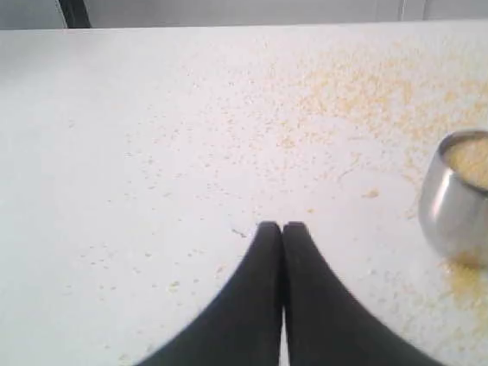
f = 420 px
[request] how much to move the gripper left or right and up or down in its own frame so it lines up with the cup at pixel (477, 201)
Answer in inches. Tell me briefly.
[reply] Shift 5.1 inches to the right and 2.5 inches down.
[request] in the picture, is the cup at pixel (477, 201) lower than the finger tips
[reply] No.
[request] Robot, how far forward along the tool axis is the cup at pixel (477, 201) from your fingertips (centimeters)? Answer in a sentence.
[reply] The gripper's remaining advance to be level with the cup at pixel (477, 201) is 14.6 centimeters.
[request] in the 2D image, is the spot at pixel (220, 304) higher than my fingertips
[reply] No.
